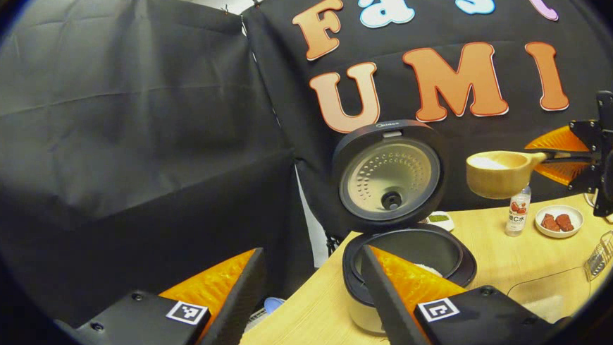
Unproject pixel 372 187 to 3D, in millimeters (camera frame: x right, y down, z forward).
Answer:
(123, 33, 410)

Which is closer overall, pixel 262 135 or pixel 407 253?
pixel 407 253

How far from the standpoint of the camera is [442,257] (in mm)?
335

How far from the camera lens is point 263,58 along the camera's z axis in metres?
0.989

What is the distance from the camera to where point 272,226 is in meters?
1.009

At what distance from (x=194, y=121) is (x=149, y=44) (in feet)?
1.307

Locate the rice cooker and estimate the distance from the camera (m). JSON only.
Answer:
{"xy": [364, 299], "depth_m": 0.267}

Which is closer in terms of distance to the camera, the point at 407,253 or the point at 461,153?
the point at 407,253

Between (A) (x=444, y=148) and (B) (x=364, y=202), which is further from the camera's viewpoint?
(B) (x=364, y=202)

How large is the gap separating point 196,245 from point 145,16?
99.8 centimetres

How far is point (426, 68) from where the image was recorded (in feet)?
2.063

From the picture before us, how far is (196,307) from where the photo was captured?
67 millimetres

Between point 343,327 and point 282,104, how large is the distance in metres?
1.019

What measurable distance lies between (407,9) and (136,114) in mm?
1024

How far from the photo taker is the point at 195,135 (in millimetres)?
707

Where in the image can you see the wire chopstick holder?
(602,252)

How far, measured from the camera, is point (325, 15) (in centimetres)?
74.7

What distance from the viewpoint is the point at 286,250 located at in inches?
43.48

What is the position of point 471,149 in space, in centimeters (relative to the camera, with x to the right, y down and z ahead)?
(58.3, -8.1, 63.8)
